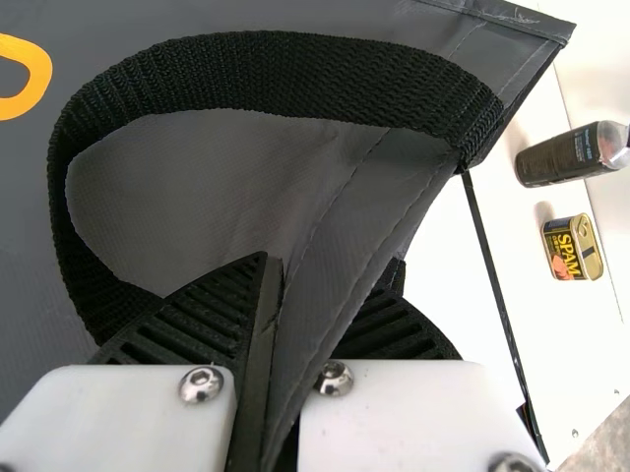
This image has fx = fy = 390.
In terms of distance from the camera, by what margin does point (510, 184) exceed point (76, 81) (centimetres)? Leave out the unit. 34.7
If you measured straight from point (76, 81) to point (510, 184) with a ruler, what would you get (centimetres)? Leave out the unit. 54.5
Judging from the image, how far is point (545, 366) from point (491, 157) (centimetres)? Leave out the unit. 31.1
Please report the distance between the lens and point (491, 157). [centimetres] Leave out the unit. 54.6
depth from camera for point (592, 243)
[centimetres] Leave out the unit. 57.2
